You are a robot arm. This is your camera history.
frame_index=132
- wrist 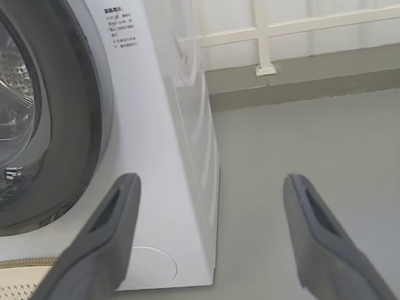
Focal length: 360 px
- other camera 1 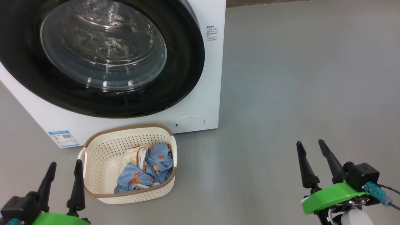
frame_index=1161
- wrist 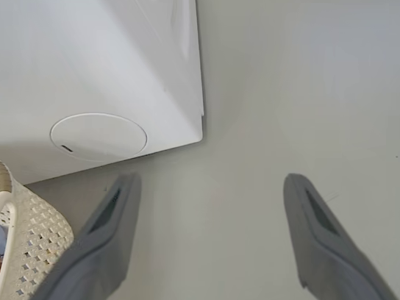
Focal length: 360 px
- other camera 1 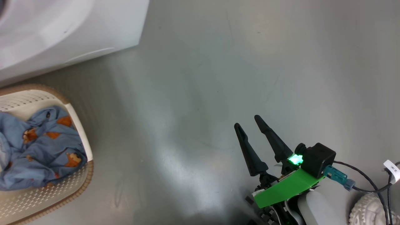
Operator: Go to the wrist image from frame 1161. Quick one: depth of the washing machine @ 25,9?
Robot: approx. 10.2 inches
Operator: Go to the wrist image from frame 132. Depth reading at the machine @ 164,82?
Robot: approx. 17.6 inches
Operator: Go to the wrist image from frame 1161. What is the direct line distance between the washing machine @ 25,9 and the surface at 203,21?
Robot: approx. 13.8 inches
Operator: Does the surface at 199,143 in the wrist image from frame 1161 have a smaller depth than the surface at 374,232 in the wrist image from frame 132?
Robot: yes
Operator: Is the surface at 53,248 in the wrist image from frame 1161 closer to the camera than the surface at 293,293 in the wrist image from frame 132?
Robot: yes
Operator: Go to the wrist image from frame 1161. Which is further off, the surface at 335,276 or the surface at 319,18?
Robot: the surface at 319,18
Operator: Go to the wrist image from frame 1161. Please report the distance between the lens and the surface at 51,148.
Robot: approx. 17.2 inches
